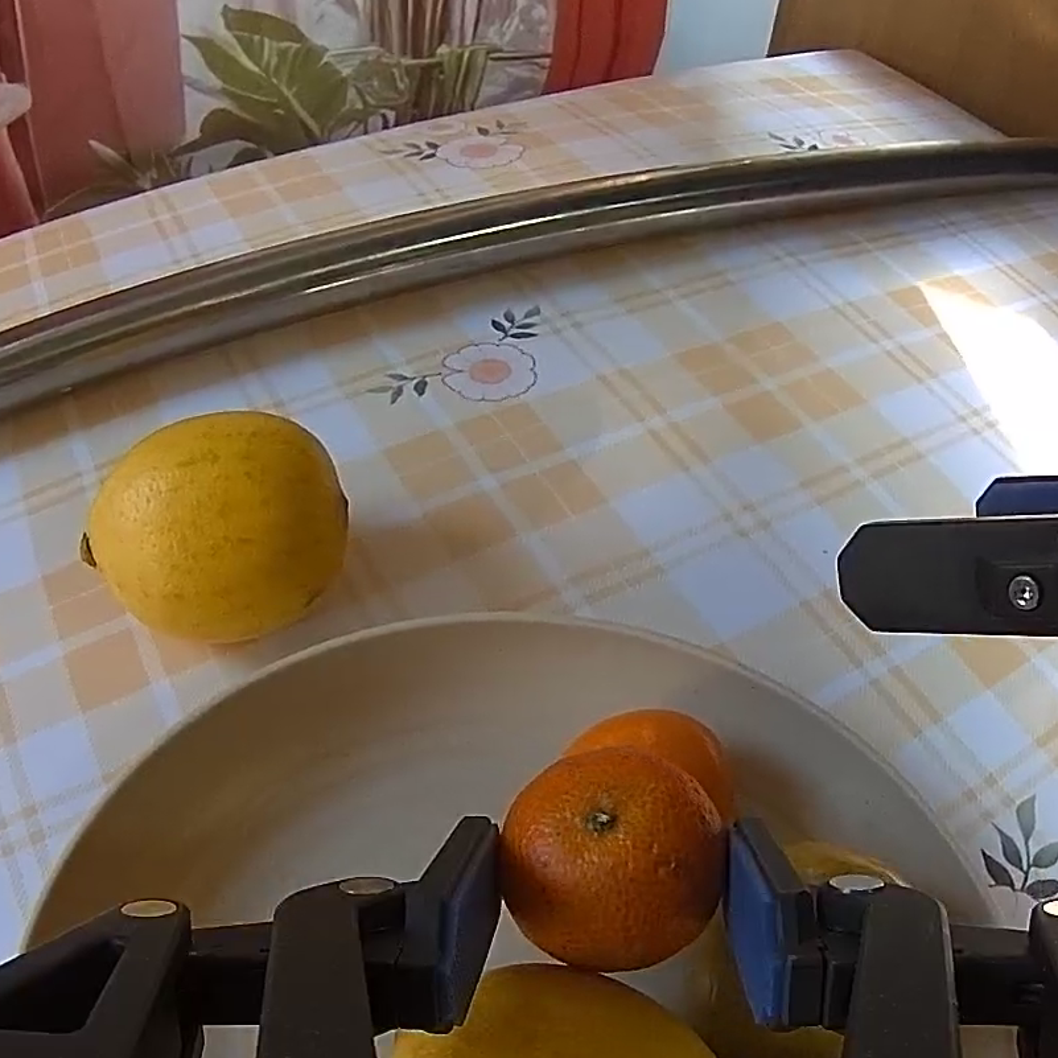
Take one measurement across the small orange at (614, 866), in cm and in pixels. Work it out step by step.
Actual size ~ 3.3 cm
Endpoints: (614, 746), (614, 972)
Size in the image = 972 - 746 = 226 px
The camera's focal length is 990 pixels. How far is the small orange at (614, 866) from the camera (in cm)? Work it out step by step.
Depth = focal length * actual size / size in the image = 990 * 3.3 / 226 = 14.5 cm
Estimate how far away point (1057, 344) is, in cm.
36.9
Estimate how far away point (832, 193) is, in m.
0.392
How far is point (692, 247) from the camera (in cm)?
37.1
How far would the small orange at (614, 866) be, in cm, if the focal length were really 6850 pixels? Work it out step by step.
Depth = focal length * actual size / size in the image = 6850 * 3.3 / 226 = 100.0 cm
